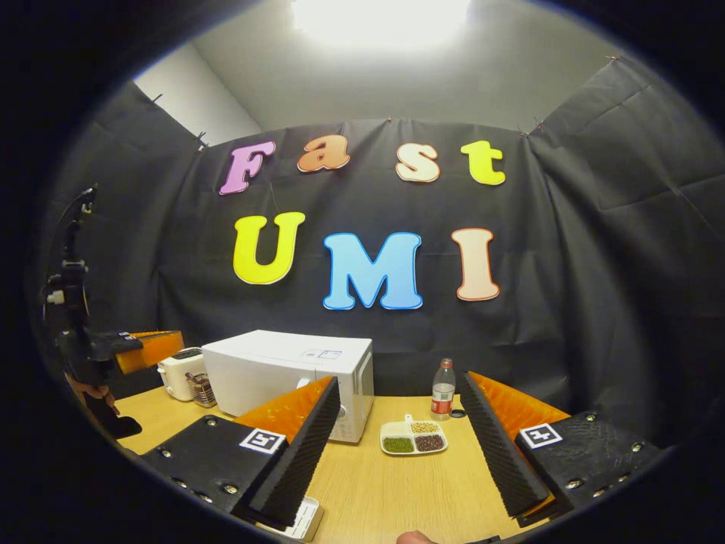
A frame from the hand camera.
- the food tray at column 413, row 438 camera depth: 44.2 centimeters
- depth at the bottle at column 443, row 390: 54.8 centimeters
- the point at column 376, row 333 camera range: 82.2 centimeters
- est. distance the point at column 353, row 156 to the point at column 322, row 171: 15.0 centimeters
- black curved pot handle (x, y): no black curved pot handle visible
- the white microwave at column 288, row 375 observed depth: 46.4 centimeters
